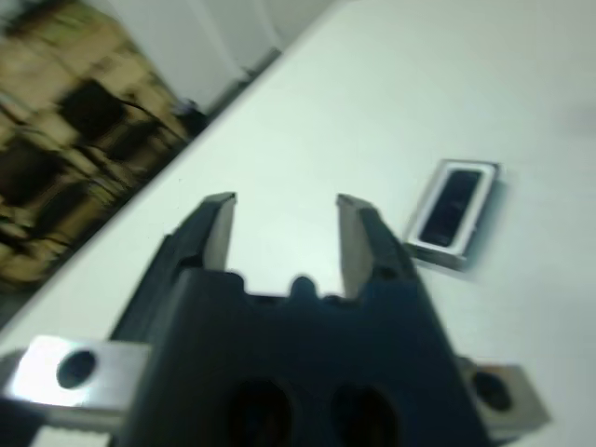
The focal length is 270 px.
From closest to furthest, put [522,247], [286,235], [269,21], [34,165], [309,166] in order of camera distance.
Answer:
[522,247] < [286,235] < [309,166] < [34,165] < [269,21]

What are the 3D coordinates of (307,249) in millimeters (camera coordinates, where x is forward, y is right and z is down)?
(312, 30, 27)

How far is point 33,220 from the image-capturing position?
83.04 inches

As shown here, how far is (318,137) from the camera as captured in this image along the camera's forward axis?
0.442 meters

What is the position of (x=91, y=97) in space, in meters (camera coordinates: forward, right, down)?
(2.156, -1.500, -1.009)

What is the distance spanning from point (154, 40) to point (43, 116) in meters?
1.153

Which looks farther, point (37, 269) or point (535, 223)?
point (37, 269)

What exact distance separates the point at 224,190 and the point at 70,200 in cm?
224.3

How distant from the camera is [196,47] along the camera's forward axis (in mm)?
2683

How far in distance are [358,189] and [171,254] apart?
0.292 m

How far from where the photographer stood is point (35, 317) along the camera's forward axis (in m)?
0.491

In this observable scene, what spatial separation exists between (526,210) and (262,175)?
0.331 meters

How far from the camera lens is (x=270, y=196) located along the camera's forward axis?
1.319 feet

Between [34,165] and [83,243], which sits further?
[83,243]

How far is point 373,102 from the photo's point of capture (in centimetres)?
43.4

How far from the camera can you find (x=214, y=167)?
21.33 inches

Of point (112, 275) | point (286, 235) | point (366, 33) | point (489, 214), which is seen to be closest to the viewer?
point (489, 214)

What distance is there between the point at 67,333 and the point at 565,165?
0.644 m

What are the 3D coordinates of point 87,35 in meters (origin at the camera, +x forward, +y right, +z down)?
(2.310, -1.668, -1.623)

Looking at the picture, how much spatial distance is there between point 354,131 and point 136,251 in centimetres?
40.9

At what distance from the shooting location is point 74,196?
212.8 cm

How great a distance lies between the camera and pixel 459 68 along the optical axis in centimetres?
39.0

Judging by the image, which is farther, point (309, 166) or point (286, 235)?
point (309, 166)
